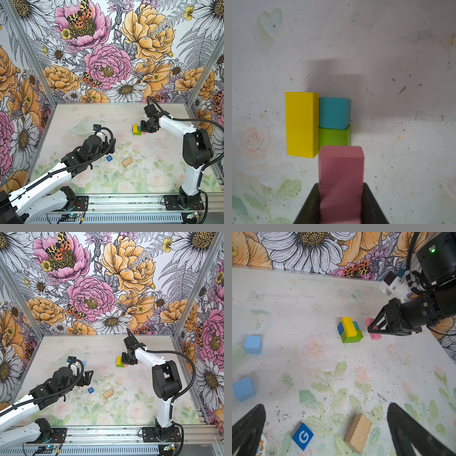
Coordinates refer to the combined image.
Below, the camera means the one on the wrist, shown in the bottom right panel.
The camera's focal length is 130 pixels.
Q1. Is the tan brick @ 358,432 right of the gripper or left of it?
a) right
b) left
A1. a)

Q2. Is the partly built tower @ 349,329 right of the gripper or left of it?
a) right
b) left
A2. a)

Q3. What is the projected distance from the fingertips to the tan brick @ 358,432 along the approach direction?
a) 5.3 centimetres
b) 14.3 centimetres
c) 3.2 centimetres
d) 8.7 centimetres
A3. d)

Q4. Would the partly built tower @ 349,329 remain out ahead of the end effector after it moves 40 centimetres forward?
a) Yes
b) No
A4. b)

